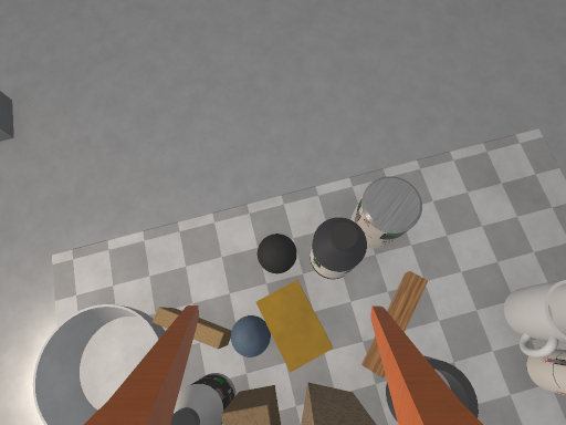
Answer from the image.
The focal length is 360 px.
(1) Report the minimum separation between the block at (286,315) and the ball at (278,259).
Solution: roughly 2.2 cm
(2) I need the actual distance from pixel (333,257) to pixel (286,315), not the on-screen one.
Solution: roughly 9.4 cm
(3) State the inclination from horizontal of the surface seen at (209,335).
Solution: roughly 1 degree
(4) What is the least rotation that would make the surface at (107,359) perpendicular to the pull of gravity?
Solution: roughly 0 degrees
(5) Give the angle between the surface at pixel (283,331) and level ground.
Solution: roughly 0 degrees
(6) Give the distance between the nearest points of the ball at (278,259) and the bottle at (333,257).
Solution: roughly 1.9 cm
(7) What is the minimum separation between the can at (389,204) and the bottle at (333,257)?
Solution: roughly 1.2 cm
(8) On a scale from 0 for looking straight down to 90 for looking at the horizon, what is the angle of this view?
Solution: roughly 16 degrees
